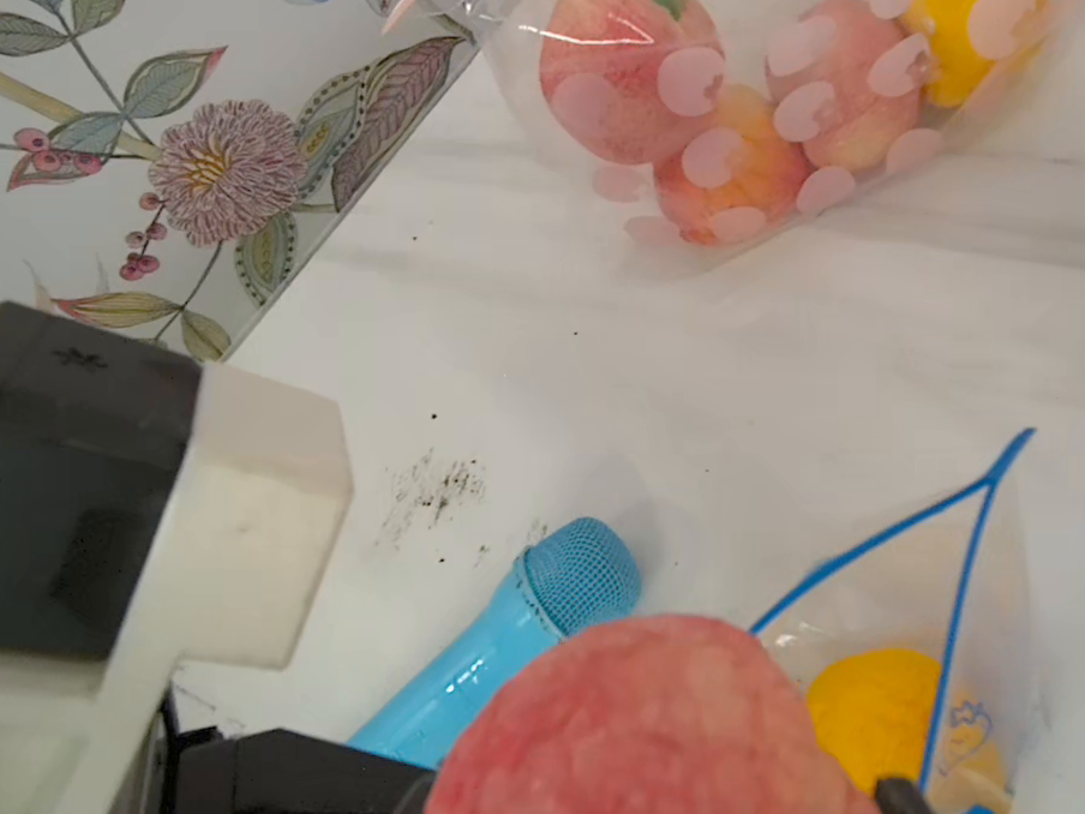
1. If I'm looking through this camera, how far away is the bag seen at [832, 33] (m)? No need to be exact. Leave out the unit.
0.29
2. Teleop here, how wide is the red peach seen at [631, 63] so I can set the jaws (m)? No need to be exact. Leave out the unit.
0.06
